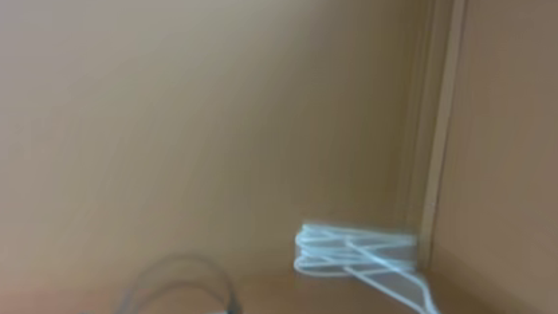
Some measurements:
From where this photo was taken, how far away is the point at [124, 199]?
~60.0 cm
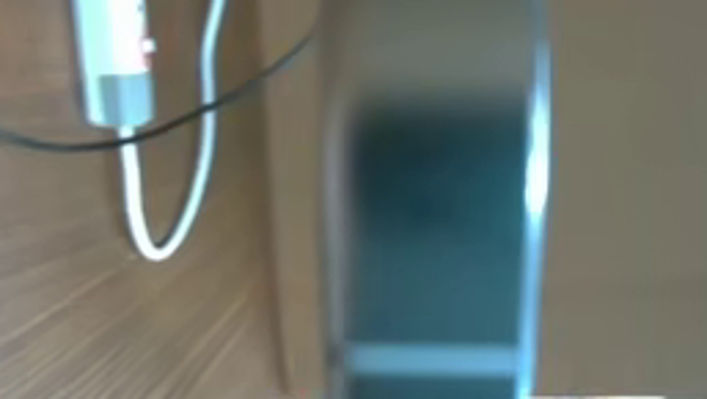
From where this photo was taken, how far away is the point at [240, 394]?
~87.2 cm
